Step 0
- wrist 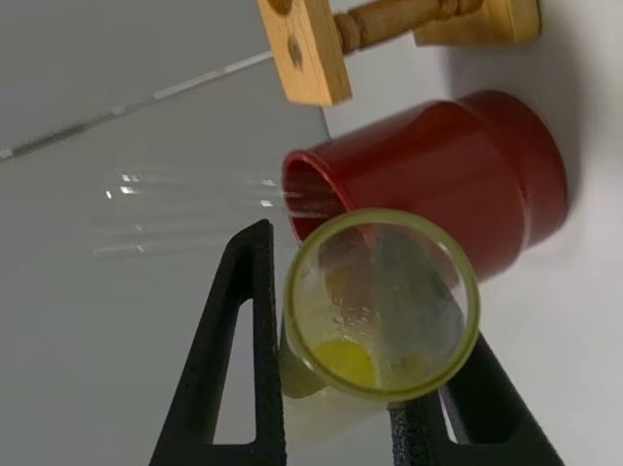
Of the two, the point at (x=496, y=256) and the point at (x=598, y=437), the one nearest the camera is the point at (x=496, y=256).
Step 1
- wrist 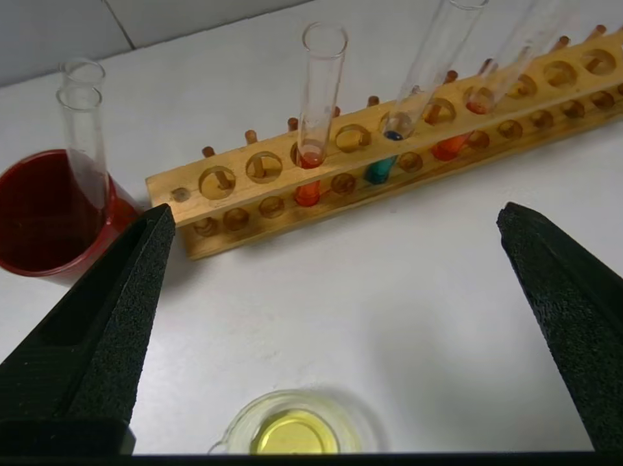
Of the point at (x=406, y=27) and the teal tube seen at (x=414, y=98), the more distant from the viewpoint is the point at (x=406, y=27).
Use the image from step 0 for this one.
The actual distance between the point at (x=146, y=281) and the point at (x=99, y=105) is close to 12 cm.
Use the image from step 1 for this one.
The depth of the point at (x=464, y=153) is 35 cm.
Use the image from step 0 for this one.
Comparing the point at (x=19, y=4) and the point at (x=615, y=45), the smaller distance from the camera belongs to the point at (x=615, y=45).
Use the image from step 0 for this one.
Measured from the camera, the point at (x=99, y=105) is 39 cm away.
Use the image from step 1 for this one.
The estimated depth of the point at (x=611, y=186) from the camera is 35 cm.
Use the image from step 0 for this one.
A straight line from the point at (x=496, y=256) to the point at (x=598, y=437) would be 12 cm long.
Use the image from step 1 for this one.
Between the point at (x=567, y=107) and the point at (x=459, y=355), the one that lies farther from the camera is the point at (x=567, y=107).
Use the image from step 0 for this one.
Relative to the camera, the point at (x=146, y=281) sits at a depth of 43 cm.
